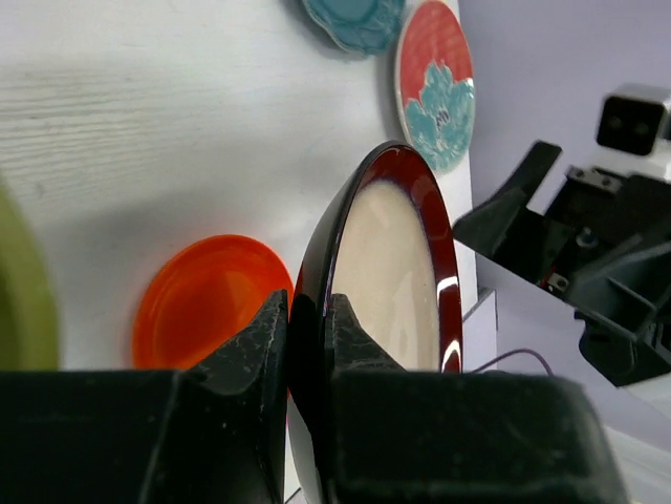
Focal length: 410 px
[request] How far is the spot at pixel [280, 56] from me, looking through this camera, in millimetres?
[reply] 363mm
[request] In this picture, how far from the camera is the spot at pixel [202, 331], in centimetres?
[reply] 32.4cm
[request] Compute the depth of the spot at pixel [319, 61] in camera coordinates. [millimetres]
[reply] 400mm
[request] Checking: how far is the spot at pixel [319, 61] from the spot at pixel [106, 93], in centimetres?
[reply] 21.2cm
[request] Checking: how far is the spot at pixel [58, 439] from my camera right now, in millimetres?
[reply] 31mm
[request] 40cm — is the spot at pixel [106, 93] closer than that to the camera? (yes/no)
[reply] yes
